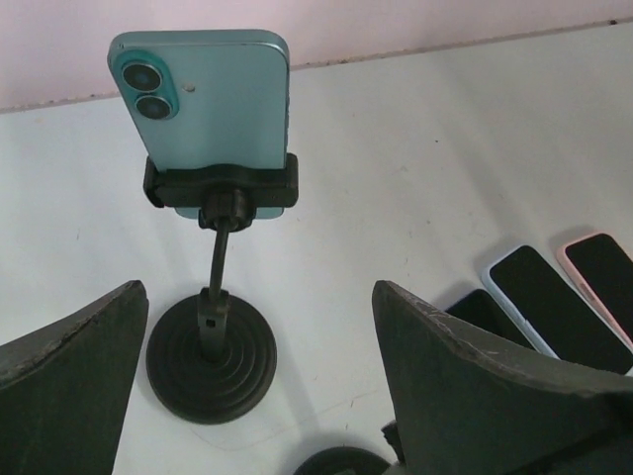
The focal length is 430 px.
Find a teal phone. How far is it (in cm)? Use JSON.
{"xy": [202, 79], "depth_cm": 17.2}
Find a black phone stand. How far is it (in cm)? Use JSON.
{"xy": [211, 353], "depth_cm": 33.5}
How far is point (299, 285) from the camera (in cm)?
41.6
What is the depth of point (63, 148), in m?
0.458
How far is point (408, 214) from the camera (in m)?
0.468
